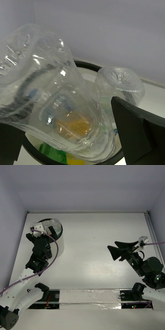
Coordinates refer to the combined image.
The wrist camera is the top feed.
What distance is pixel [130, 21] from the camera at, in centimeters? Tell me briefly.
Seen from the camera, pixel [130, 21] lies at a depth of 51.1 centimeters.
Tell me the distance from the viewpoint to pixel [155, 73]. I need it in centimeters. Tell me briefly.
The distance from the camera to pixel [155, 73] is 63.6 centimeters.
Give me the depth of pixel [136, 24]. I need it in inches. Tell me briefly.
The camera sees pixel [136, 24] at a depth of 20.2 inches.
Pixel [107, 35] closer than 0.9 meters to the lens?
yep
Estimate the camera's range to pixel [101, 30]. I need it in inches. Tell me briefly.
In camera coordinates, pixel [101, 30] has a depth of 22.1 inches.
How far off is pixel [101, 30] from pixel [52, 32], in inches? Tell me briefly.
Pixel [52, 32] and pixel [101, 30] sit about 8.8 inches from each other.
